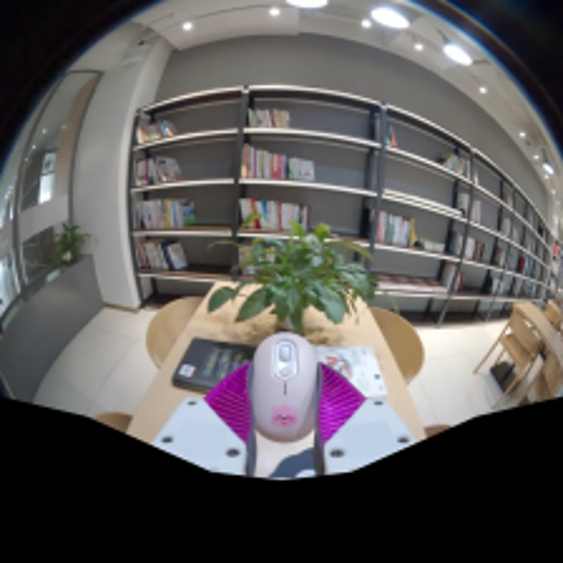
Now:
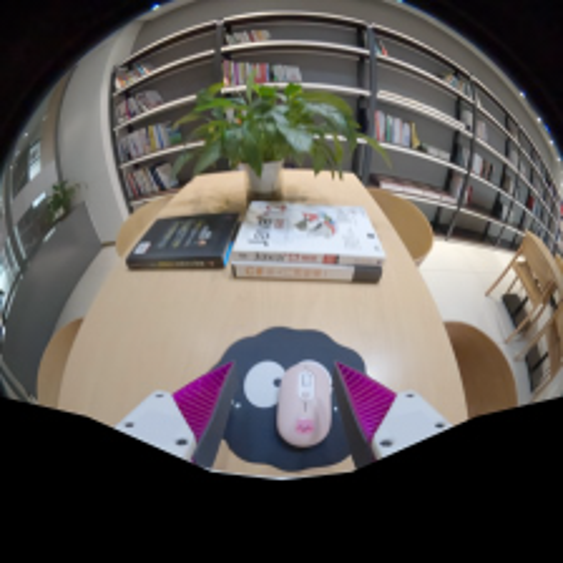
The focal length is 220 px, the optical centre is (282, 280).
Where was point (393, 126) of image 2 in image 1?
[394, 226]
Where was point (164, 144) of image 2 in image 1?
[178, 224]
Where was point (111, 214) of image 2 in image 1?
[118, 279]
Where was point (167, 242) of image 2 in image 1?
[211, 371]
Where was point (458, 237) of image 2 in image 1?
[449, 322]
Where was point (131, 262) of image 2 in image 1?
[177, 381]
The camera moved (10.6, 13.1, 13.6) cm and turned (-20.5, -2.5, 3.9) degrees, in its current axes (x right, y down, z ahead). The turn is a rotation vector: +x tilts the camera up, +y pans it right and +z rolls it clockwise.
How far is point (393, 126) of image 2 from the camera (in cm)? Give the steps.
In image 1: (394, 226)
Lens distortion: too large to triangulate
Depth by eye ≈ 126.2 cm
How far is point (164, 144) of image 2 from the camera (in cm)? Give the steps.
In image 1: (178, 224)
Lens distortion: too large to triangulate
Depth by eye ≈ 144.1 cm
